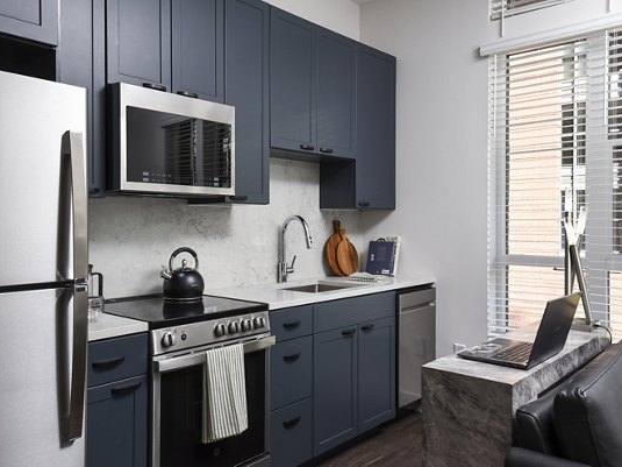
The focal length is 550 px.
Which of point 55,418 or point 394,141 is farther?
point 394,141

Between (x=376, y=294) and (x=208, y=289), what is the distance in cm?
101

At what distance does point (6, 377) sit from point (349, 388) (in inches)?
78.3

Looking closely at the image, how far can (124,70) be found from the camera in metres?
2.38

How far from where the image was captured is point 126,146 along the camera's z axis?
7.59 ft

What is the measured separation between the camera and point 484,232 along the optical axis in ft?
11.9

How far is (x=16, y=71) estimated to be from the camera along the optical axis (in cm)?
219

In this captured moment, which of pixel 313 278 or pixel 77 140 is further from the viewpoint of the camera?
pixel 313 278

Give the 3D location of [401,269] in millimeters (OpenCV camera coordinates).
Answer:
(675, 268, 4050)

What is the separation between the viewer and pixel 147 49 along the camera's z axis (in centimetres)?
247

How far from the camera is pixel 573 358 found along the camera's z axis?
82.8 inches

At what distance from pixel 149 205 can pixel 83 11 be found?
0.98m

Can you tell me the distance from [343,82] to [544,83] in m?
1.27

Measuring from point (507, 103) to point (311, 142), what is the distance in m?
1.34

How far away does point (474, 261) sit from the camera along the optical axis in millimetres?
3662

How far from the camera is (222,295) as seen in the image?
293 cm

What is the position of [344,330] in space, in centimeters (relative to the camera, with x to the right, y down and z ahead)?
(19, 55, 311)

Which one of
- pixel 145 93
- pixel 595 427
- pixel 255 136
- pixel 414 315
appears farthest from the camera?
pixel 414 315

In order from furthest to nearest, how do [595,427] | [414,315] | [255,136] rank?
[414,315] > [255,136] > [595,427]

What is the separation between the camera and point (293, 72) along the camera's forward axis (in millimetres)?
3227

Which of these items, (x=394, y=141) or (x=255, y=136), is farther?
(x=394, y=141)

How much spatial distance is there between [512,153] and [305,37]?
152cm

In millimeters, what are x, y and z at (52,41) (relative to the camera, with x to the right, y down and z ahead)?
(-934, -694, 1981)
